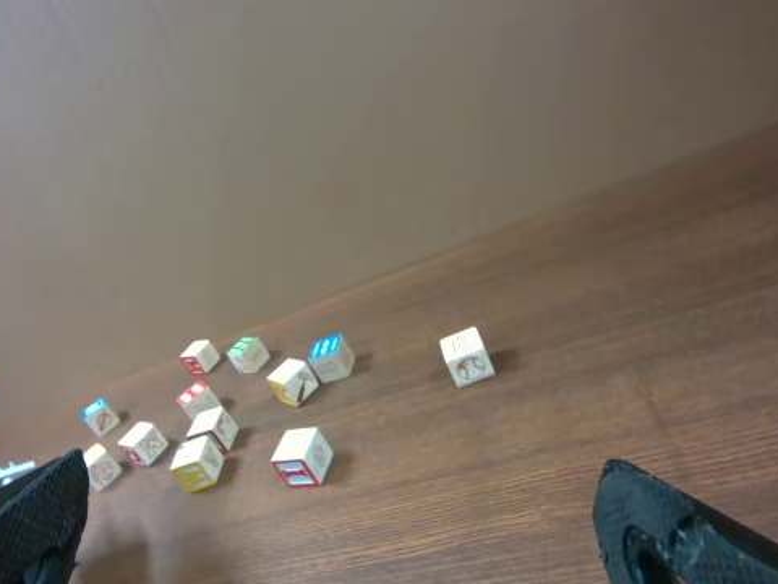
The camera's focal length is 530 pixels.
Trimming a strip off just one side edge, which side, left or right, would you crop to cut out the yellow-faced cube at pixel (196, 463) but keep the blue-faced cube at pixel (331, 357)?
left
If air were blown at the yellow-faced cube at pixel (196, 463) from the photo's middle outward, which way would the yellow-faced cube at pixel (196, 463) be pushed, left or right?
left
